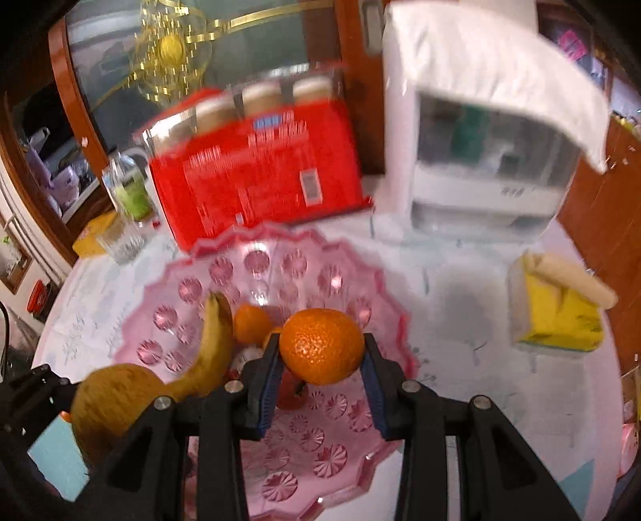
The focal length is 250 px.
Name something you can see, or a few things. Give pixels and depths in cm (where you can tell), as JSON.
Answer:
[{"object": "banana", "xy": [208, 353], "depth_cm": 20.3}, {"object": "pear", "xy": [116, 401]}, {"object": "cloth", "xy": [494, 67]}, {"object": "orange", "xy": [321, 346], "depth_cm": 9.4}, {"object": "yellow tissue pack", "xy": [557, 317]}]

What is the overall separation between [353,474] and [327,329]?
0.10 meters

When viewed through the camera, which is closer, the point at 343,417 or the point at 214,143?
the point at 343,417

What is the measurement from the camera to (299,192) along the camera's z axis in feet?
0.97

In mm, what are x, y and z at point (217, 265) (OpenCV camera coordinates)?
(-115, -11, 254)

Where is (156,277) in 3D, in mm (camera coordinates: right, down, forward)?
(-261, 4, 325)

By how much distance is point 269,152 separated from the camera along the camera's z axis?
0.26 metres

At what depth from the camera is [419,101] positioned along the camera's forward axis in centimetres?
15.6

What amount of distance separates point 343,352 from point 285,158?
0.830ft

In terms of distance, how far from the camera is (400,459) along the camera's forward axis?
0.517ft

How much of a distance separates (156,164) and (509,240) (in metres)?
0.50

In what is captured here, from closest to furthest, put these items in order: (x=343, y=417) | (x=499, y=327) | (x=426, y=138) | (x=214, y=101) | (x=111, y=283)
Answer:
(x=343, y=417) < (x=426, y=138) < (x=499, y=327) < (x=214, y=101) < (x=111, y=283)

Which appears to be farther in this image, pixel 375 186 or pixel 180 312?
pixel 375 186

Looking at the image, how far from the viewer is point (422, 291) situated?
257 mm

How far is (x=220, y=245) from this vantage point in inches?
9.80

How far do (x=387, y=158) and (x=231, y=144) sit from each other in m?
0.21

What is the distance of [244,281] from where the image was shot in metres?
0.26

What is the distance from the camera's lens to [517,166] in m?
0.18
